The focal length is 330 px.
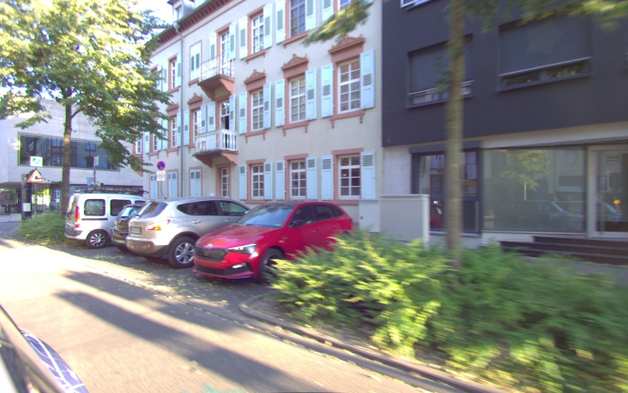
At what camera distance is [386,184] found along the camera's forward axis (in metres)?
10.8

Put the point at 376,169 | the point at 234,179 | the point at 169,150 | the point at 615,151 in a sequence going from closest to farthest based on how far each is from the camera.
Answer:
the point at 615,151, the point at 376,169, the point at 234,179, the point at 169,150

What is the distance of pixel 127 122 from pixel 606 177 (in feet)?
53.6

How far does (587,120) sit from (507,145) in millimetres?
1662

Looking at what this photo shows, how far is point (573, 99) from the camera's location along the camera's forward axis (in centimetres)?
755

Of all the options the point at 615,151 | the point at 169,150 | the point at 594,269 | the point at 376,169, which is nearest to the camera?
the point at 594,269

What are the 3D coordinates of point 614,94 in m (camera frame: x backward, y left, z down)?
(-7.13, -6.67, -2.15)

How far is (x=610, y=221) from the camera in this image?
7986 mm

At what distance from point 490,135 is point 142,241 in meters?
8.92

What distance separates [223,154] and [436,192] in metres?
9.45

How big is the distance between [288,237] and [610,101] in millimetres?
7613

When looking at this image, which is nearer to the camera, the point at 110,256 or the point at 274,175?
the point at 110,256

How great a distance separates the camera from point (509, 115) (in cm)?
840

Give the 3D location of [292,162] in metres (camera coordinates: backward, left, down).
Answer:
(-13.68, 0.68, -1.35)

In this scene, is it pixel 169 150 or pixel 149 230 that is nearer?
pixel 149 230

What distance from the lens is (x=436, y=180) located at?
13141 mm

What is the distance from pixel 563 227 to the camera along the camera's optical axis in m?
8.43

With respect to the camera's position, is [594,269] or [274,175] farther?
[274,175]

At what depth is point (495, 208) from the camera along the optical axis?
29.3 ft

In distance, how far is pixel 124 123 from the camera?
44.3 feet

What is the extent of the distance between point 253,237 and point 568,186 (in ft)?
27.7

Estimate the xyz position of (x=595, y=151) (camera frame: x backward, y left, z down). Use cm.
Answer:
(-818, -718, -107)

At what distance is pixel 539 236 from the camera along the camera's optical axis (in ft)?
27.9
